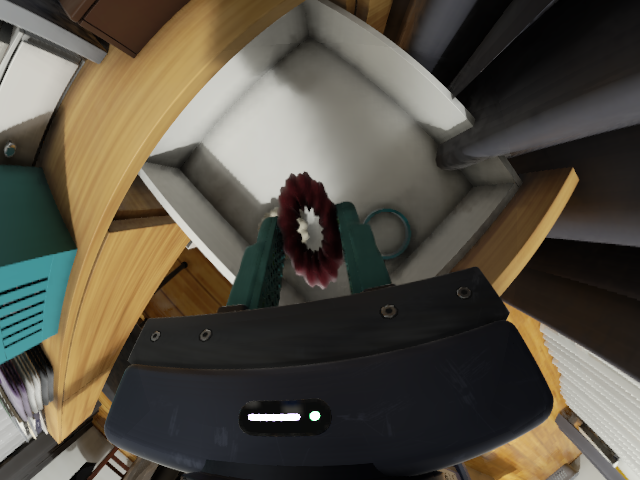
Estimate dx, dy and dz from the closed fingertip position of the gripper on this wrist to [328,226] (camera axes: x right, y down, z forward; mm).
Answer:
(11, 3, -14)

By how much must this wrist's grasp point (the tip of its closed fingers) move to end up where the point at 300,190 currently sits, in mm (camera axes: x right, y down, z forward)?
(-5, -17, -16)

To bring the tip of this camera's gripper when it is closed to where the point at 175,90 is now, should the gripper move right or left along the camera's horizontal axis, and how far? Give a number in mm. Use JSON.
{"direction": "left", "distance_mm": 102}

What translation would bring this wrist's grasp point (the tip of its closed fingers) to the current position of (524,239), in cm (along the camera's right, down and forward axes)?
(18.1, 1.0, 1.3)

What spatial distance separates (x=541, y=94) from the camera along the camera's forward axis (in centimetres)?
10.7

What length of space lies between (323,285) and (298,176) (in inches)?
2.50

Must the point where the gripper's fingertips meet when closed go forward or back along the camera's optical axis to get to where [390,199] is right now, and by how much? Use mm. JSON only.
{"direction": "forward", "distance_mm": 178}

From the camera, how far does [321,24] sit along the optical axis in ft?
0.83

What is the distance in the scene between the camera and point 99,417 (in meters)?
1.23

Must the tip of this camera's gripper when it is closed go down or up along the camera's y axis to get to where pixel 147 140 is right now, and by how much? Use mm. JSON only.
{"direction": "up", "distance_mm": 67}

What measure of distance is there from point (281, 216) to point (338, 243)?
0.04 meters

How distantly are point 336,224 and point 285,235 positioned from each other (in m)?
0.03

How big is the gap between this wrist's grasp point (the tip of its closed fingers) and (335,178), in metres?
0.20

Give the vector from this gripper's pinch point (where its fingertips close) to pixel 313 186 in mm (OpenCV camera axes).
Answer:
(2, -19, -17)

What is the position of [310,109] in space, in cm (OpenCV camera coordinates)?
(-1.3, -18.3, 32.0)

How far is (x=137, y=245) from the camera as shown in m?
0.25

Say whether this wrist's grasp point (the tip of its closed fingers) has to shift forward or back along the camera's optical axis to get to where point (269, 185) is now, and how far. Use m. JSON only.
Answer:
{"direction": "forward", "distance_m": 0.185}

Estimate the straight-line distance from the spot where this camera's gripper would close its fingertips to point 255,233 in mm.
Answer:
213

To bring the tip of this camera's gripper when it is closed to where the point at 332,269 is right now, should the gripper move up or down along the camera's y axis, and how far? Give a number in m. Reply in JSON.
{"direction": "down", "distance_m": 0.027}

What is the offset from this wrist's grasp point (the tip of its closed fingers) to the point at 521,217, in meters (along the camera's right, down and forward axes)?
(0.200, -0.012, 0.035)
